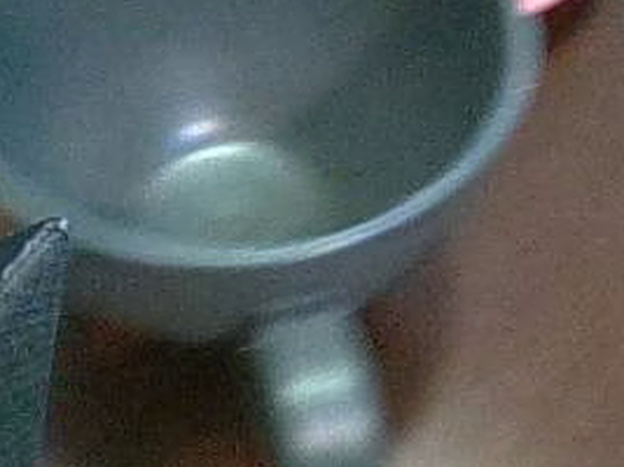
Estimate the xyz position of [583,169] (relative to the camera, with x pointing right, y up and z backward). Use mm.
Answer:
(64, 16, -226)

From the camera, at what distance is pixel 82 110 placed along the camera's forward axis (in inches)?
7.61

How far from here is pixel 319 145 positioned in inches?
8.23

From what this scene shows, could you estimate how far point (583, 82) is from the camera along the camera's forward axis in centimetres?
24.1

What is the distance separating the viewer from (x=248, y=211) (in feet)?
0.678

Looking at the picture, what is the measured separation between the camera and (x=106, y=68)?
0.196 metres

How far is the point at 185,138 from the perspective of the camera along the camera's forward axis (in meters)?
0.213

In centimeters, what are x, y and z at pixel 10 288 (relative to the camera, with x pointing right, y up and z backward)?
(-2.8, -0.5, -8.9)

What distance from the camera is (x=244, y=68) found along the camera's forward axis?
209 mm

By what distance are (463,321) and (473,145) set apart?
0.211 feet

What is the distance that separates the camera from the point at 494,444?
0.607 ft

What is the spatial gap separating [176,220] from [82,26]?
0.046 m

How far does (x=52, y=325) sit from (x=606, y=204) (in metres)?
0.153

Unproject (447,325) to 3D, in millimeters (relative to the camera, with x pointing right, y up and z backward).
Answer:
(28, -18, -199)

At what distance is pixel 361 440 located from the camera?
13.3 cm
